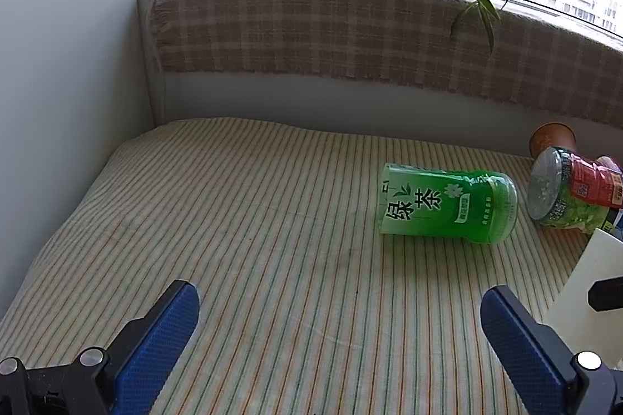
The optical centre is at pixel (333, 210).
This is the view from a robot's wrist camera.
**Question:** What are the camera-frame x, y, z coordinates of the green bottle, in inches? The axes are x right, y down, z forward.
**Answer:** (2.7, 0.4, 10.4)

